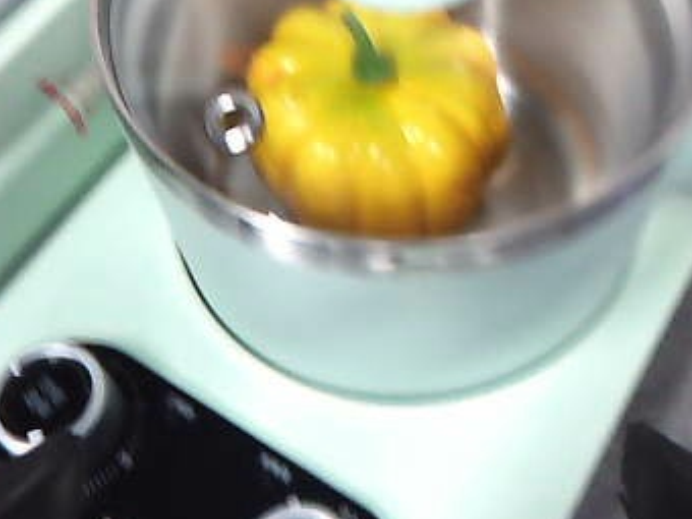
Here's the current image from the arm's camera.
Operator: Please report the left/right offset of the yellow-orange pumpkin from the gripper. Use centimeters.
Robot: 1.0 cm right
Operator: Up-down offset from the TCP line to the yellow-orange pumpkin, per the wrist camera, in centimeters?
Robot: 0.6 cm up
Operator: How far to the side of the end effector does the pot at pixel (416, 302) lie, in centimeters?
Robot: 1.5 cm right
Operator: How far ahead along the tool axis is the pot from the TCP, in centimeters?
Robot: around 8.9 cm
